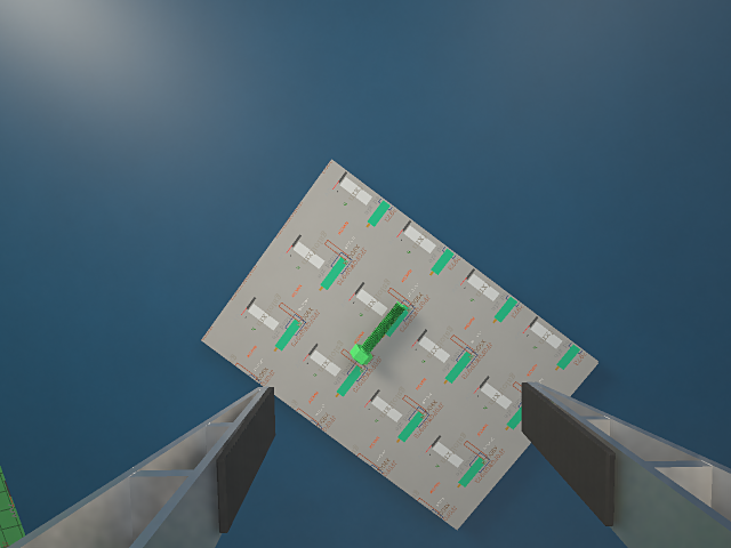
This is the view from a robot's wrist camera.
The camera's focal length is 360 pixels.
The scene depth at the bolt at (376, 336) is 23 cm.
Measured from the camera, the surface at (436, 8) is 24 cm away.
The surface at (1, 208) appears at a camera distance of 26 cm.
In this image, the depth of the surface at (539, 243) is roughly 24 cm.
